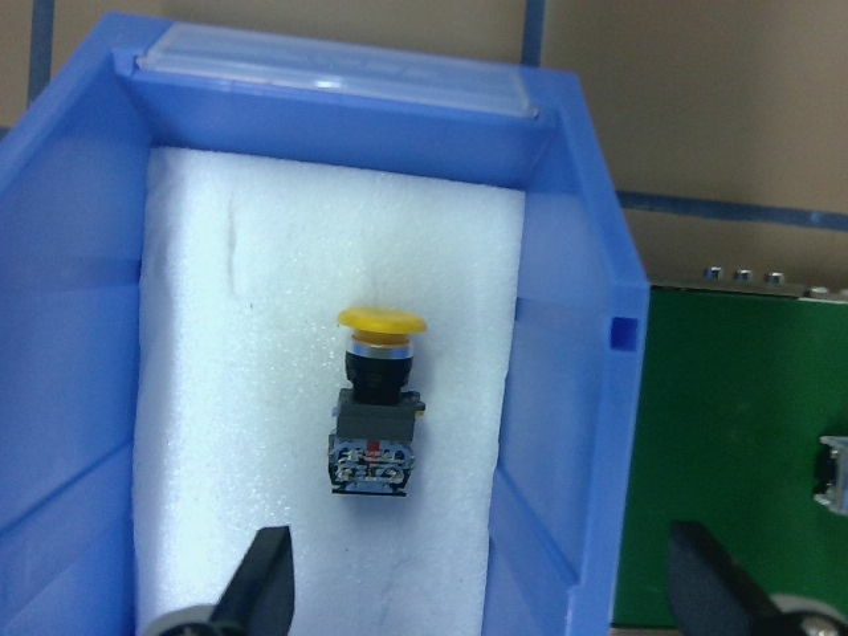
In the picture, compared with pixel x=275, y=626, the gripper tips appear higher.
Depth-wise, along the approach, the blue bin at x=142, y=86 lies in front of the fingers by 9.7 cm.
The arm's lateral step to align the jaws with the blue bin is 12.5 cm left.
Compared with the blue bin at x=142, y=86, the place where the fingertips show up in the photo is lower.
